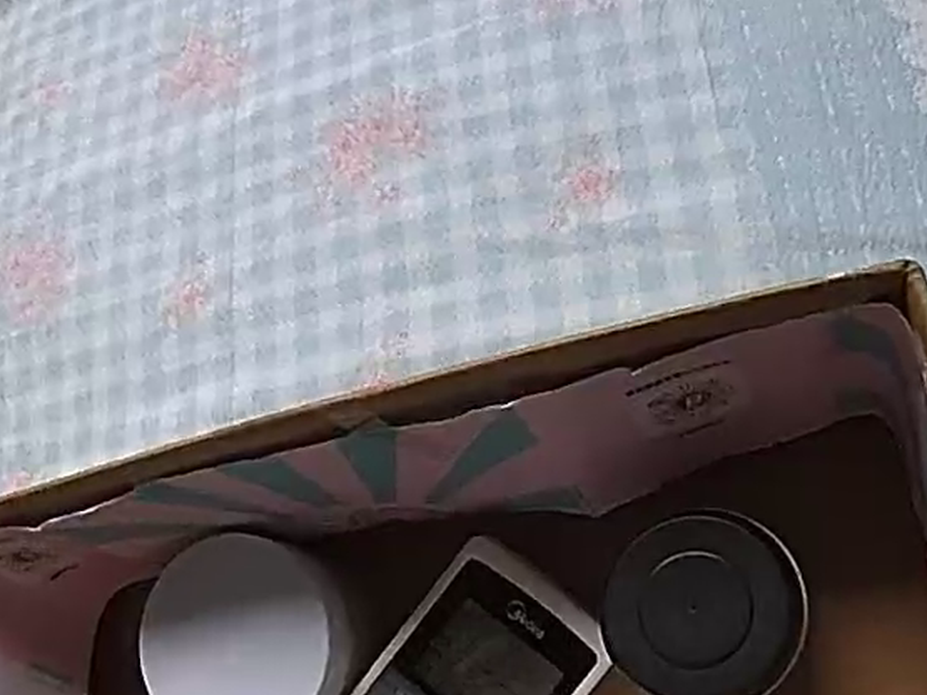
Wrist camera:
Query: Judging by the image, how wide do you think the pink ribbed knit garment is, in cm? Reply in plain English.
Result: This photo doesn't show any pink ribbed knit garment.
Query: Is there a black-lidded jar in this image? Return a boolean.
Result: true
